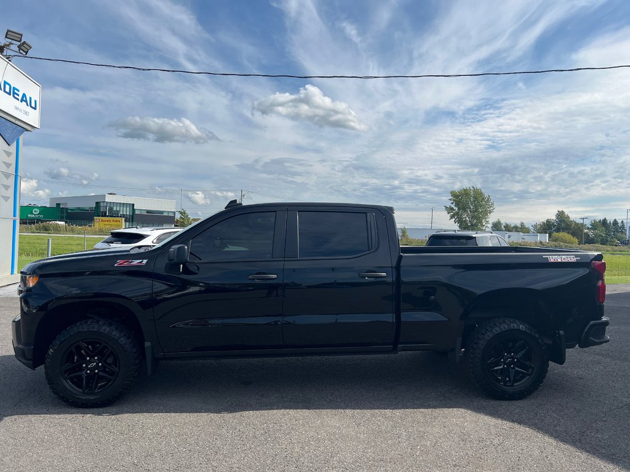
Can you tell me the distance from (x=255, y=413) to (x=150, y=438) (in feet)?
2.97

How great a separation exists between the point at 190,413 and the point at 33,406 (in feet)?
4.87

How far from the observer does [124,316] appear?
4.50 m

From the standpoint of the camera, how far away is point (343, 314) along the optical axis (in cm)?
446

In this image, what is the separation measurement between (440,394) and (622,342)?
13.7 feet

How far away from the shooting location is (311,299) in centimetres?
443

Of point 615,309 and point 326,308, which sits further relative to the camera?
point 615,309

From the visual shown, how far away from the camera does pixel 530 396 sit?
15.4 ft

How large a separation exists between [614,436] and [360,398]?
212 cm

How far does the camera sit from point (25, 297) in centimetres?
430

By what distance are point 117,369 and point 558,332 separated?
430 centimetres

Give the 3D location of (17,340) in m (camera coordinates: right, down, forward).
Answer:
(-2.81, 0.99, 4.41)

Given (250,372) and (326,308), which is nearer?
(326,308)

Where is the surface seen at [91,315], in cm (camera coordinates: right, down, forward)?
(-215, 77, 450)

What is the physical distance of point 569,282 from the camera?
186 inches

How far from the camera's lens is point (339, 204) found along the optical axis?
190 inches

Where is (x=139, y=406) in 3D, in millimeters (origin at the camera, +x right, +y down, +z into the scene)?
(-1616, 1577, 4309)

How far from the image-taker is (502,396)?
4.55 metres

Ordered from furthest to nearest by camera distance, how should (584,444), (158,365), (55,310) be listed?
(158,365) > (55,310) > (584,444)

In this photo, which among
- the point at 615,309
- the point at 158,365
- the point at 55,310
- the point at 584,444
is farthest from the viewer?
the point at 615,309

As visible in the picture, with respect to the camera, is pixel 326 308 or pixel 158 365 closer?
pixel 326 308

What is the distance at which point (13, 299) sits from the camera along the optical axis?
1050cm

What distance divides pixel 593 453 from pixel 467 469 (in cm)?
102
